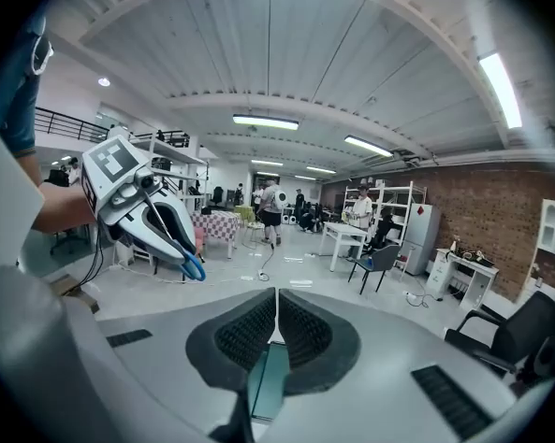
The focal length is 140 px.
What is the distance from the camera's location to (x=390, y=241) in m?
4.910

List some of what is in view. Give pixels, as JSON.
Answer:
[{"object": "container", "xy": [266, 380]}]

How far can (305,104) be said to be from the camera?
3.011 meters

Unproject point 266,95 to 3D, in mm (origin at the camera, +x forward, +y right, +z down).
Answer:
(2906, -280, -3248)

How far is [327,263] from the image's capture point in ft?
13.814

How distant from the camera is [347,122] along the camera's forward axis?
3170 millimetres

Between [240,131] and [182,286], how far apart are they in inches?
234.15

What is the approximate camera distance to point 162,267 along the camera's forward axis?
105.97 inches

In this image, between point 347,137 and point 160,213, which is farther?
point 347,137

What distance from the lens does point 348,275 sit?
353.3 centimetres

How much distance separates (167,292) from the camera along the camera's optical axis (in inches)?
81.07

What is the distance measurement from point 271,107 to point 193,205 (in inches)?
170.43

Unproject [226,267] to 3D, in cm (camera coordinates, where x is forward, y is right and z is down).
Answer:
(330.6, -124.2, 115.0)

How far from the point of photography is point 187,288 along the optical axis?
2.324m

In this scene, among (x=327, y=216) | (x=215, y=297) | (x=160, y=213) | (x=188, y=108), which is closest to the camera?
(x=160, y=213)

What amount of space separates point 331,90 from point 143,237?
13.144 ft

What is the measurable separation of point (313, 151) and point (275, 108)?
3.856 m

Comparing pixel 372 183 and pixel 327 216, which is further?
pixel 327 216
